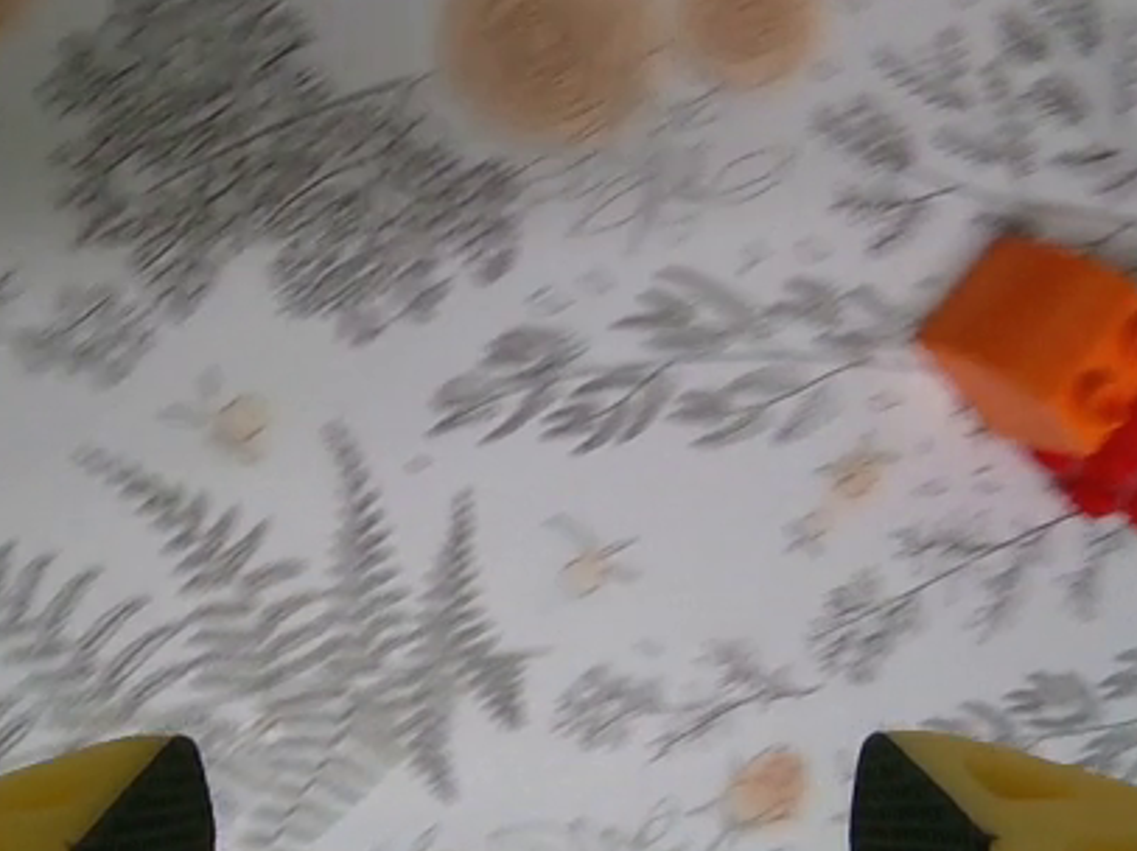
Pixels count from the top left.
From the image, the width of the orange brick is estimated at 4.2 centimetres.
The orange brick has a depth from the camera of 21.6 centimetres.
